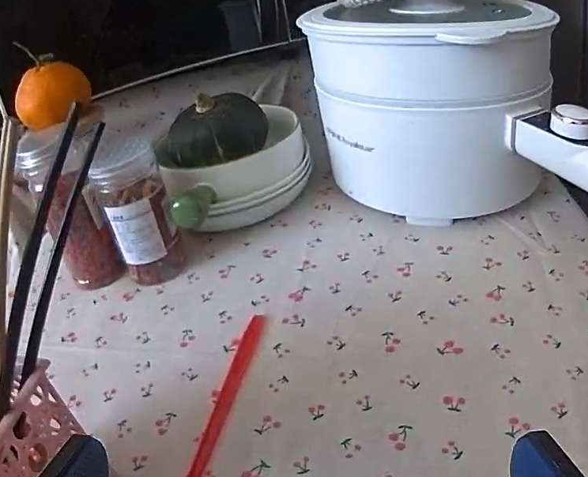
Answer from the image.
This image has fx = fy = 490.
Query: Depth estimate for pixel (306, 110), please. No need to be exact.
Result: Approximately 0.69 metres.
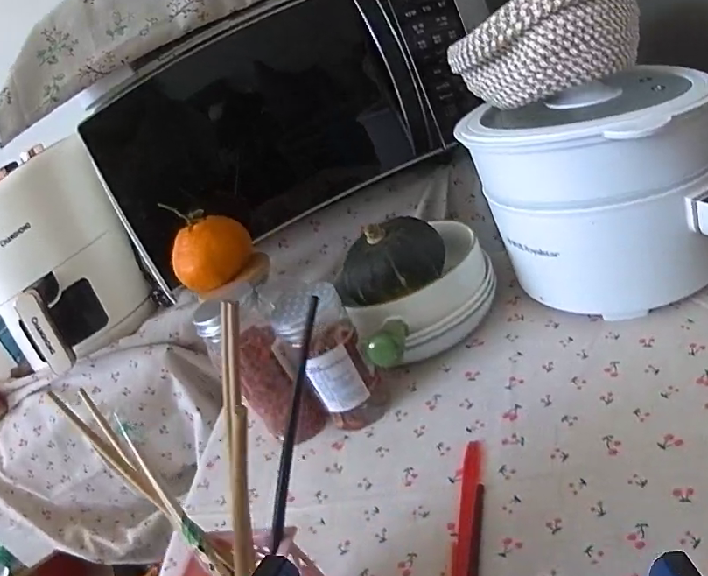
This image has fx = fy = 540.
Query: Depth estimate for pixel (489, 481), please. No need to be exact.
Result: Approximately 0.34 metres.
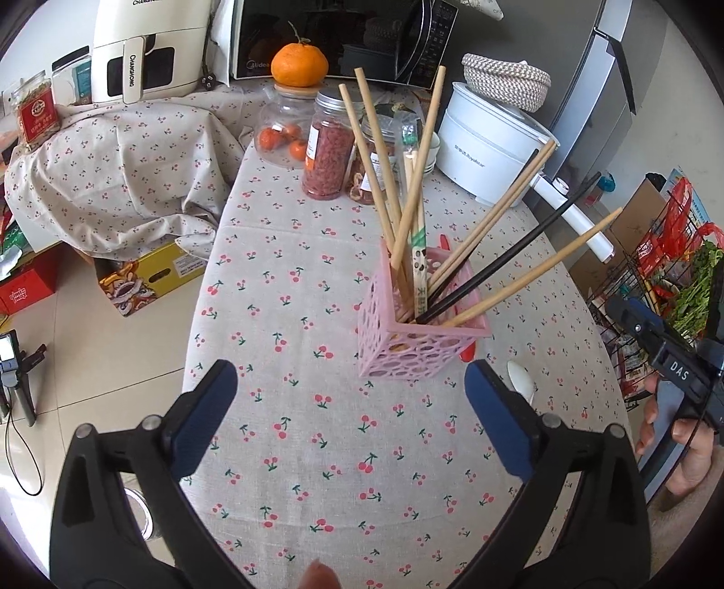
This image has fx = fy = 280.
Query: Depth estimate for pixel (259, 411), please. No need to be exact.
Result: Approximately 0.20 metres.
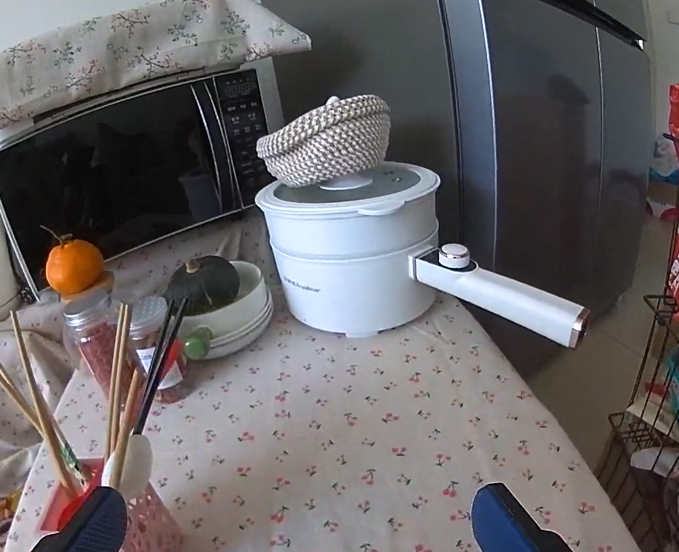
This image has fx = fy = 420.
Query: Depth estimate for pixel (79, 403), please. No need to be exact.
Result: Approximately 0.46 metres.
